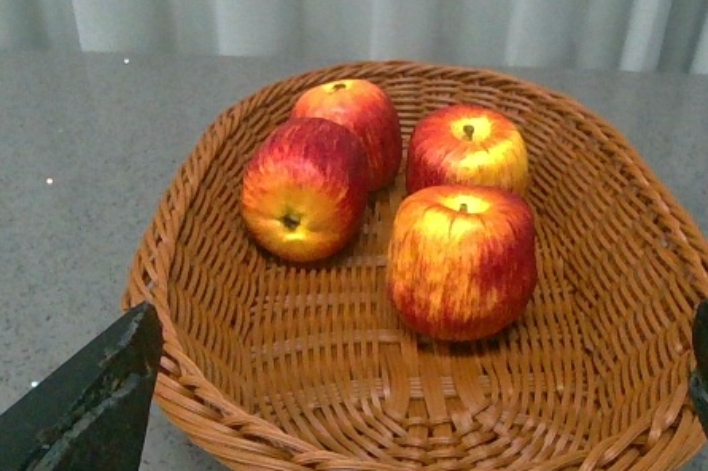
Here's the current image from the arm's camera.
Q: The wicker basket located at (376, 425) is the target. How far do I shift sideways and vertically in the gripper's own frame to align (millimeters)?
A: 2 to the left; 142 down
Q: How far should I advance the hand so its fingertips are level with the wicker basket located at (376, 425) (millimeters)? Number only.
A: 92
